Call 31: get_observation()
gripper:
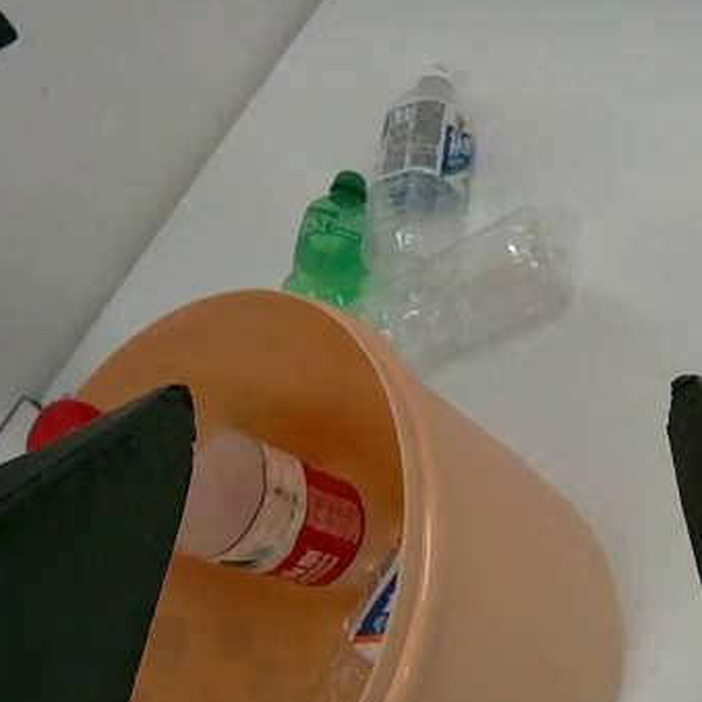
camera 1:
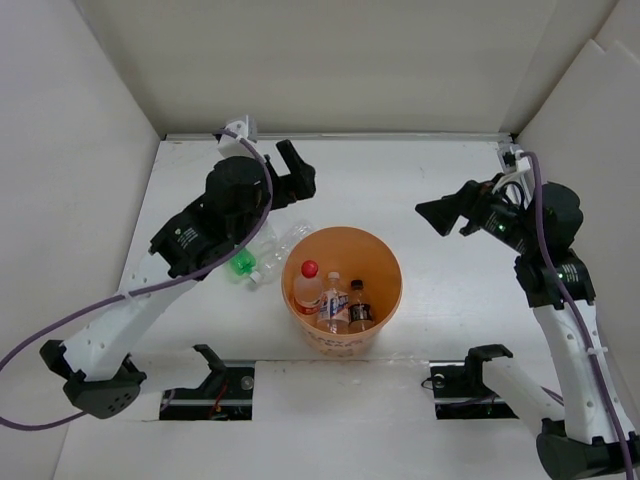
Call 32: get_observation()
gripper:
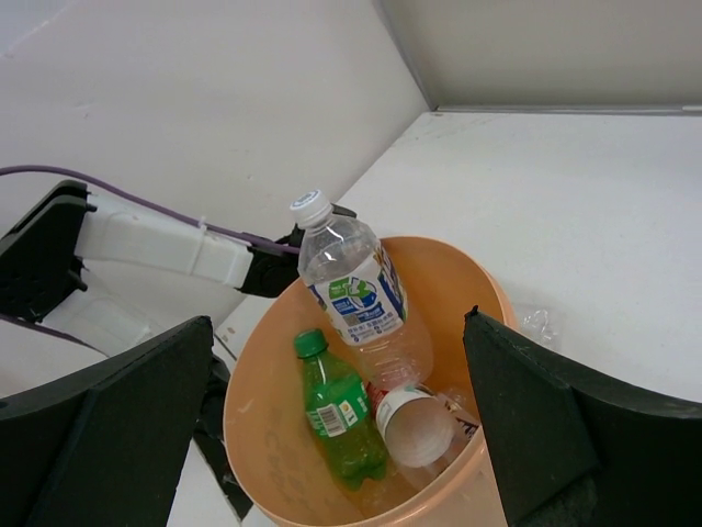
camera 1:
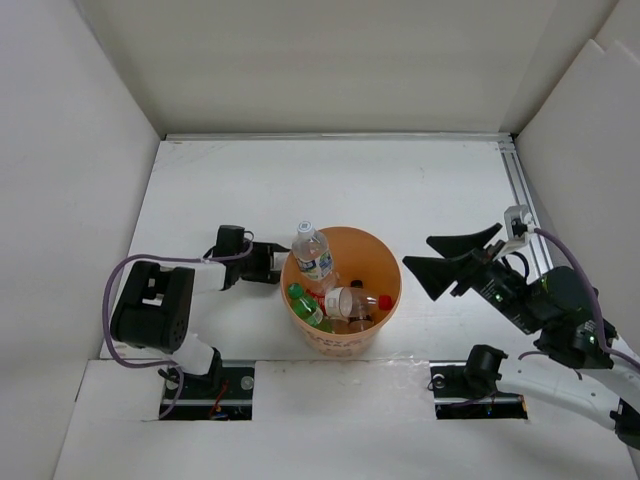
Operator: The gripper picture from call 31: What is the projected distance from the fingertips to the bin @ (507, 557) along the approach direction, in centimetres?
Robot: 4.3
